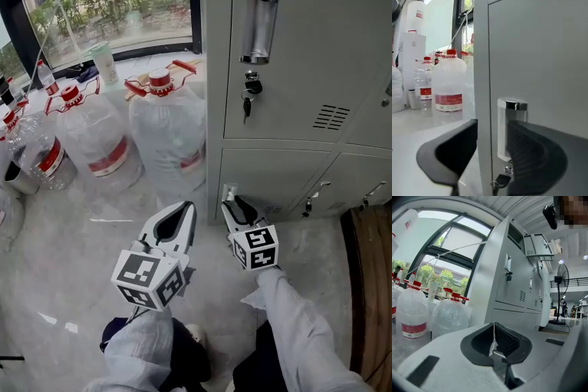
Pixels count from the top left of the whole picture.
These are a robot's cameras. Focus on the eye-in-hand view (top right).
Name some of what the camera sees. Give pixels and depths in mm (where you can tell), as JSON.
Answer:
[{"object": "small key", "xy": [501, 184]}, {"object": "shiny handle", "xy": [503, 130]}, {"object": "bottom locker door", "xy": [582, 87], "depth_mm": 86}]

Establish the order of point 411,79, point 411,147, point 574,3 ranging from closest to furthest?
point 574,3, point 411,147, point 411,79

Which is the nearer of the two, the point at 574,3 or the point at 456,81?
the point at 574,3

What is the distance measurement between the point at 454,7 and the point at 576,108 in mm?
1571

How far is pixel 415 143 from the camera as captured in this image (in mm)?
488

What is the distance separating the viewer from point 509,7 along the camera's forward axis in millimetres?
99

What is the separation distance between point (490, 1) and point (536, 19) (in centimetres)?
8.1

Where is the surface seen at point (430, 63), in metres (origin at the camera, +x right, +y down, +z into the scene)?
(-0.536, -0.280, 0.796)

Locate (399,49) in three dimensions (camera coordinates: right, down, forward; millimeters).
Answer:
(-1123, -510, 895)

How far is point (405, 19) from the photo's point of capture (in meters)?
2.012

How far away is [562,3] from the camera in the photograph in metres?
0.067

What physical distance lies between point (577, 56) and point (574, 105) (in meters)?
0.053

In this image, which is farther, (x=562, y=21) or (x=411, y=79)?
(x=411, y=79)

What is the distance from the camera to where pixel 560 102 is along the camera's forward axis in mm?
102

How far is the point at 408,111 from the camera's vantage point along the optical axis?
893 mm

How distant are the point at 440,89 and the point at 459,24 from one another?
102.3 centimetres

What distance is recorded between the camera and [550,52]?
0.093m

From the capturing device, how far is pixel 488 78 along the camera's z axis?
0.145m
